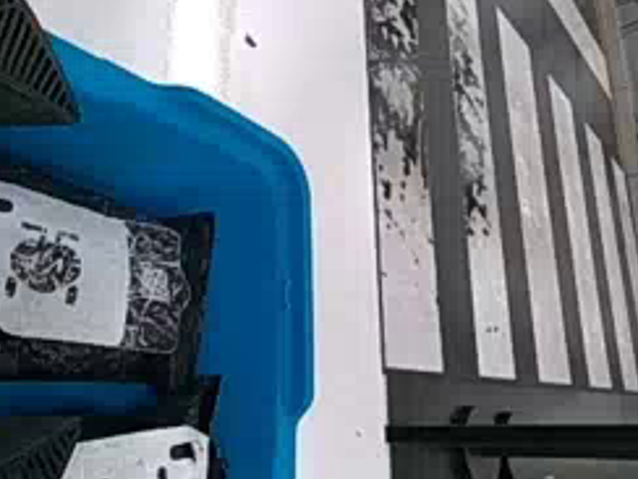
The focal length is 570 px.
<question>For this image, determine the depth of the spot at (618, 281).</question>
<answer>The depth is 4.79 meters.</answer>
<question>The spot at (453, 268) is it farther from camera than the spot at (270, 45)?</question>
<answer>Yes</answer>
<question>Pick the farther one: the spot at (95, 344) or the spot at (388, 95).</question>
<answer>That's the spot at (388, 95).</answer>
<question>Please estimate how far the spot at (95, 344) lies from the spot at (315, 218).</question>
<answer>My estimate is 0.21 meters.</answer>
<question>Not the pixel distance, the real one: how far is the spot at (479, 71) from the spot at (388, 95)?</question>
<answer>approx 1.08 meters</answer>
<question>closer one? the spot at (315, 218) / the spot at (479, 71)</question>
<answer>Pretty sure it's the spot at (315, 218).</answer>
